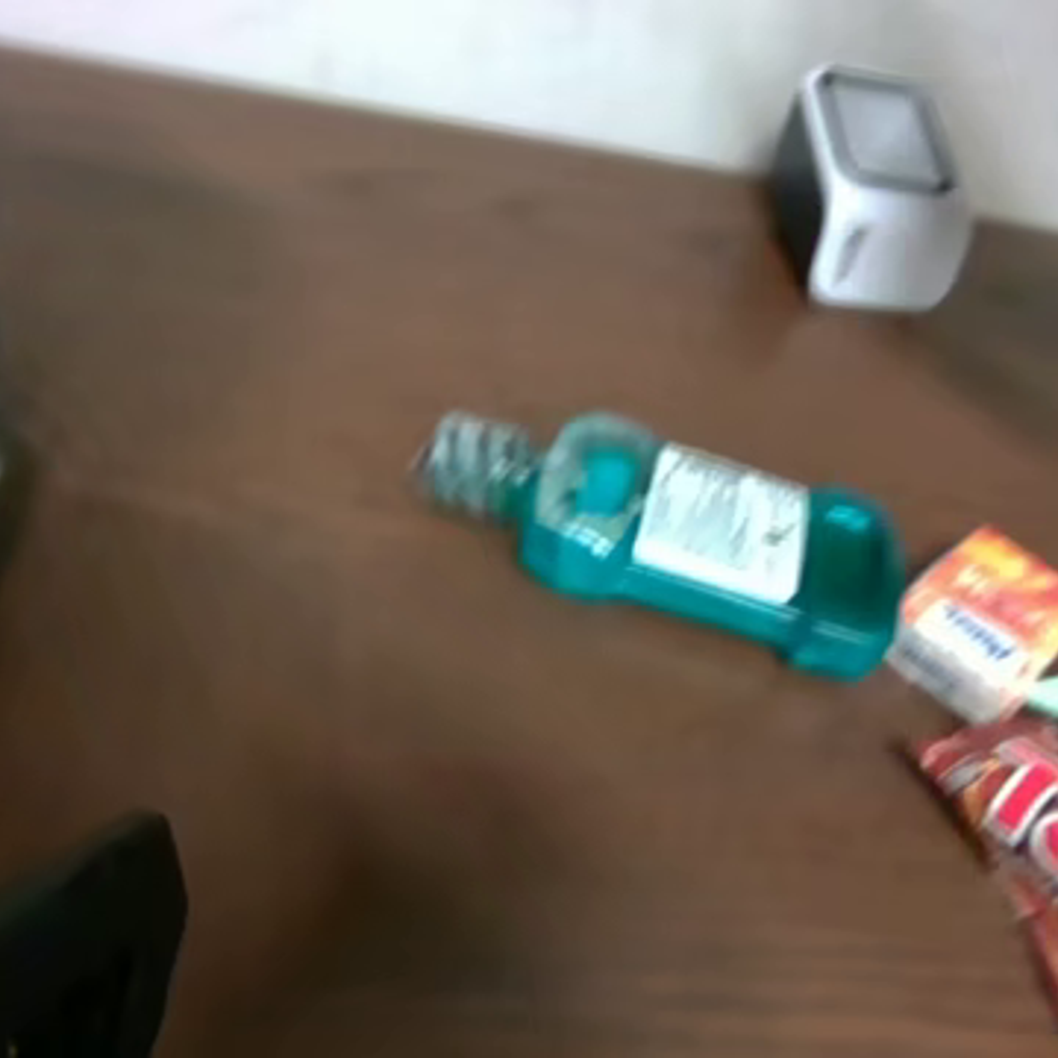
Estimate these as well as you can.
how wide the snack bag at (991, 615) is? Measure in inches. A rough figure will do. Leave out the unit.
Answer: 2
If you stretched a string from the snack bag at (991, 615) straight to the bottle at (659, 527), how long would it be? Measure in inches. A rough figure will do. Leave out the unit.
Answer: 5
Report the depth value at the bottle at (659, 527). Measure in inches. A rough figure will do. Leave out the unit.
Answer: 13
